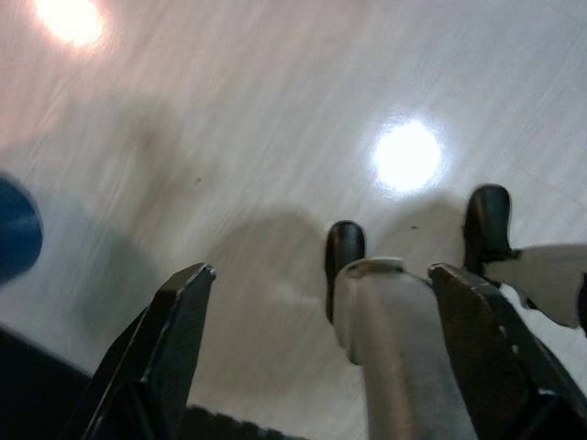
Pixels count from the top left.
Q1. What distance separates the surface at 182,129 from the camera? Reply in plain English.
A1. It's roughly 59.0 centimetres from the lens.

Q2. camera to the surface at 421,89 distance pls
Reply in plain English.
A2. Its depth is about 58.3 centimetres.

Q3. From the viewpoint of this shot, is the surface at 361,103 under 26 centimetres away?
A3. no

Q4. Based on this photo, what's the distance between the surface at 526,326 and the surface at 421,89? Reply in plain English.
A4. My estimate is 57.4 centimetres.

